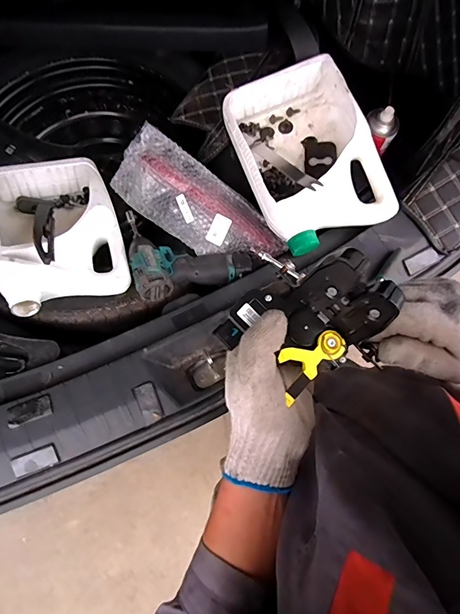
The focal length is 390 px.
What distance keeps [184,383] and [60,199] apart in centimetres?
47.8

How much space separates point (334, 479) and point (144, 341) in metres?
0.432

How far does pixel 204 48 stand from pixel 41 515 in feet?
4.418

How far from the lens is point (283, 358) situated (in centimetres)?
29.4

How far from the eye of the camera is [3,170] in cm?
70.7

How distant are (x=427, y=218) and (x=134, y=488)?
1.124 metres

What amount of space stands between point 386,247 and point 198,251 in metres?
0.317

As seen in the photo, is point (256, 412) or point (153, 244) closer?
point (256, 412)

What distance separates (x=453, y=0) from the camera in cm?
65.7

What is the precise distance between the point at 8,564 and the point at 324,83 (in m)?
1.528

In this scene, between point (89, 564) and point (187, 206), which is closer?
point (187, 206)

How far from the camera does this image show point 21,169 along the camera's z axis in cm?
72.4

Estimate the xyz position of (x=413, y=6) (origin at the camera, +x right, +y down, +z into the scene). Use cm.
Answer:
(33.3, -54.7, 70.4)

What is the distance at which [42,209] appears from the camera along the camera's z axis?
0.723 m

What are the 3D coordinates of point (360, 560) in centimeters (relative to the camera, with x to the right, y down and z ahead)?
(6.7, 12.9, 19.7)

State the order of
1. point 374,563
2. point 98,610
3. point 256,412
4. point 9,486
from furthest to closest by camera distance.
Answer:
1. point 98,610
2. point 9,486
3. point 256,412
4. point 374,563

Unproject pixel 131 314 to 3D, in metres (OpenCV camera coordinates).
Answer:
(-0.177, 0.013, 0.696)

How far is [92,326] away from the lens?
70.7 centimetres

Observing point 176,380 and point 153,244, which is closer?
point 176,380

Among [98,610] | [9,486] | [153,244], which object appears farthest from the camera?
[98,610]

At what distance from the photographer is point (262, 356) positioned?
277 millimetres

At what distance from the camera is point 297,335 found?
1.011 ft

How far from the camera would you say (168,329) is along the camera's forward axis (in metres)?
0.630
